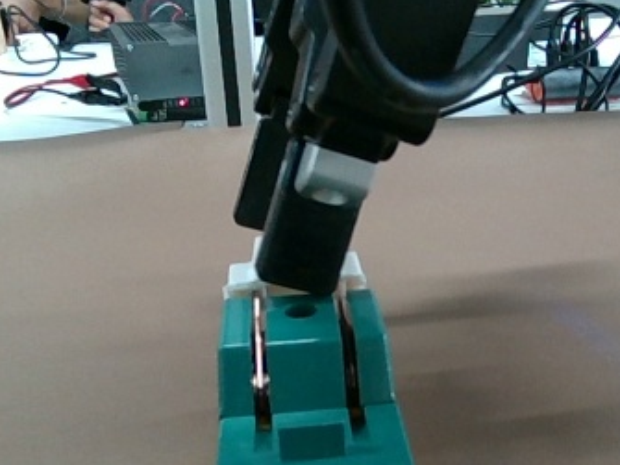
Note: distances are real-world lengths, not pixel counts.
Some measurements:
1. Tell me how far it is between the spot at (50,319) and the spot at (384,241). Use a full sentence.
The Euclidean distance from the spot at (50,319) to the spot at (384,241) measures 15.1 centimeters.
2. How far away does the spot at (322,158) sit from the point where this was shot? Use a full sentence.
The estimated depth of the spot at (322,158) from the camera is 16.5 centimeters.
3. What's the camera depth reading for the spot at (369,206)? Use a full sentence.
The range from the camera to the spot at (369,206) is 39.2 centimeters.
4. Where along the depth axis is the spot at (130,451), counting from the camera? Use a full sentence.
The range from the camera to the spot at (130,451) is 20.5 centimeters.
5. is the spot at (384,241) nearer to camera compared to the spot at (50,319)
No
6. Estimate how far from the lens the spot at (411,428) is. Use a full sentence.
From the viewpoint of this photo, the spot at (411,428) is 20.6 centimeters away.
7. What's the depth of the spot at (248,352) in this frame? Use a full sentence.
The distance between the camera and the spot at (248,352) comes out to 16.5 centimeters.
